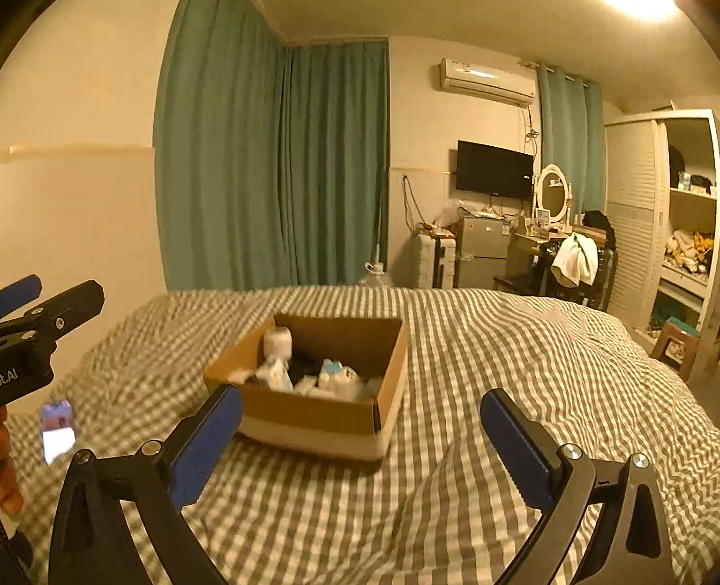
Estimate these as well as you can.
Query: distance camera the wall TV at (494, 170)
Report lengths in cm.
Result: Roughly 205.5 cm
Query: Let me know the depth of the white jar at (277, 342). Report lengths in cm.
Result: Roughly 38.7 cm
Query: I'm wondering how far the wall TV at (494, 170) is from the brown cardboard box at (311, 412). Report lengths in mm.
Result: Roughly 2412 mm
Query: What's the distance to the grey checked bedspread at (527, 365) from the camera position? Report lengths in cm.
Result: Roughly 36.5 cm
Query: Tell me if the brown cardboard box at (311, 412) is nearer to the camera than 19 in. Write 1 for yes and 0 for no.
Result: 1
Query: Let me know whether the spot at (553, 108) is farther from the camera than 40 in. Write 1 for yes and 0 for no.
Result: 1
